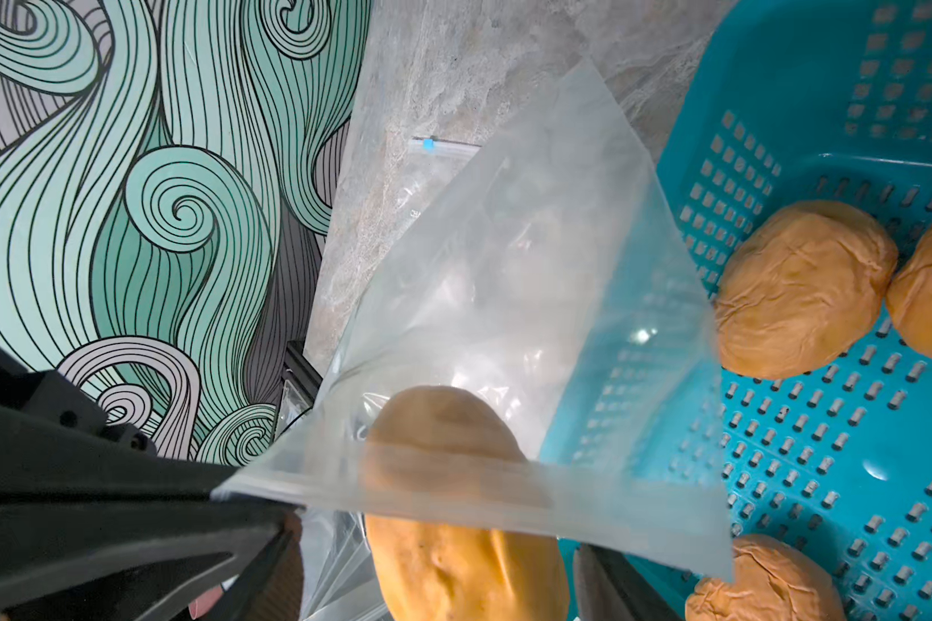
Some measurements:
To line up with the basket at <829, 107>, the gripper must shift right.
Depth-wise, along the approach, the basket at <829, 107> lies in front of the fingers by 0.169 m.
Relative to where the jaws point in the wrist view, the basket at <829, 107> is 0.099 m up.
